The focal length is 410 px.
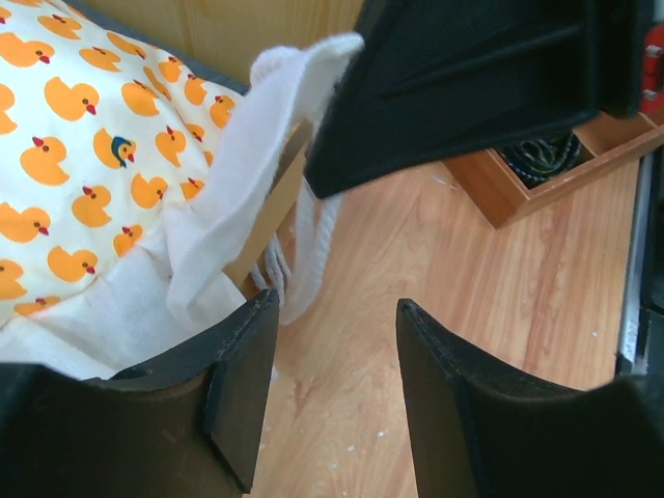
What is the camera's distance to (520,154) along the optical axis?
0.307 meters

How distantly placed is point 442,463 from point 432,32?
0.325ft

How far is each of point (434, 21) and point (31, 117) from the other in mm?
138

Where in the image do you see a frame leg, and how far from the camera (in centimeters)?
(278,202), 23.4 centimeters

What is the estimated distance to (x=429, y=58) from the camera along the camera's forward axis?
0.104 m

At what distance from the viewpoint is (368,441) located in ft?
0.833

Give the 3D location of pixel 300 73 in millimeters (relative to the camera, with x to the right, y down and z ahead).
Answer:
(-10, -46, 103)

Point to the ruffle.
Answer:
[208,259]

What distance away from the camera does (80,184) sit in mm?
151

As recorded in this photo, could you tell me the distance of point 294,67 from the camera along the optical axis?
105 millimetres

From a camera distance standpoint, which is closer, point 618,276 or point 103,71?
point 103,71

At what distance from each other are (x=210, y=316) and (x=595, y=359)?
28.8 centimetres

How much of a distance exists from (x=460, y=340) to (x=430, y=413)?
0.019 meters

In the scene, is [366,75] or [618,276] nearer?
[366,75]

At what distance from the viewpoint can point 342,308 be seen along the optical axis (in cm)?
29.1

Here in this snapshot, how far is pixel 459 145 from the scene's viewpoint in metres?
0.114

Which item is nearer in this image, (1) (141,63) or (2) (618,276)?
(1) (141,63)

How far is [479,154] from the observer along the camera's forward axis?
1.053 feet

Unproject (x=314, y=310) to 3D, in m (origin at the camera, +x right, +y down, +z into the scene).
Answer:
(-0.017, 0.041, 0.287)
